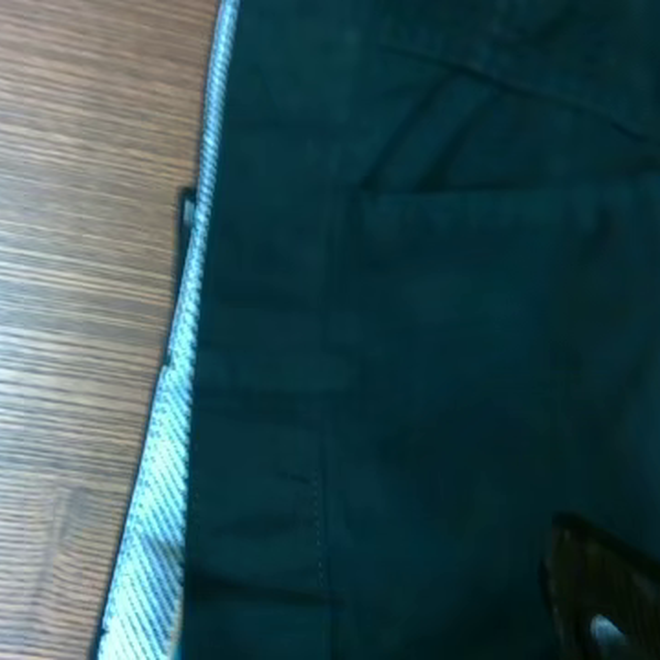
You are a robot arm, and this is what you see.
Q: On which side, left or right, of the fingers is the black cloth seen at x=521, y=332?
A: For the black cloth seen at x=521, y=332, it's right.
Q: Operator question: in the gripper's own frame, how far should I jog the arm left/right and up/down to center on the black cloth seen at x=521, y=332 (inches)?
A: You'd move 3.7 in to the right and 0.9 in down.
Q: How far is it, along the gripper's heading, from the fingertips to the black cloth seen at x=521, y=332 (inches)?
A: 4.8 in ahead.
